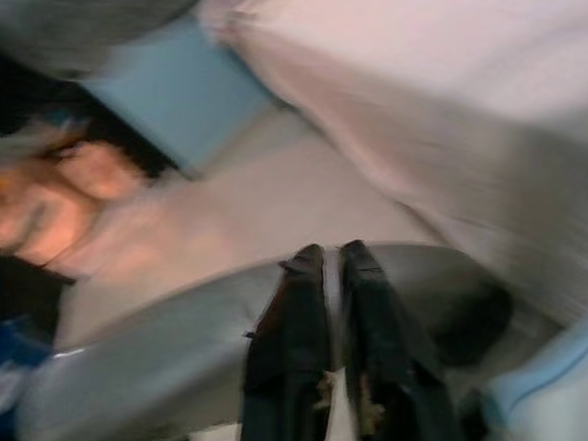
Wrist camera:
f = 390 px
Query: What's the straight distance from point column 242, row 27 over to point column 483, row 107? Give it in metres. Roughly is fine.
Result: 0.70m
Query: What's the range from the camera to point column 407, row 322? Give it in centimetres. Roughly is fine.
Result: 7cm
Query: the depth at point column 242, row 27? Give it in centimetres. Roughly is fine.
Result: 85cm
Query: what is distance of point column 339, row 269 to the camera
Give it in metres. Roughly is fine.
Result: 0.11m
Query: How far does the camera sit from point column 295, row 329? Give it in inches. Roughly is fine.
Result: 3in
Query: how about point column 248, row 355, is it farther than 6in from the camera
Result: No
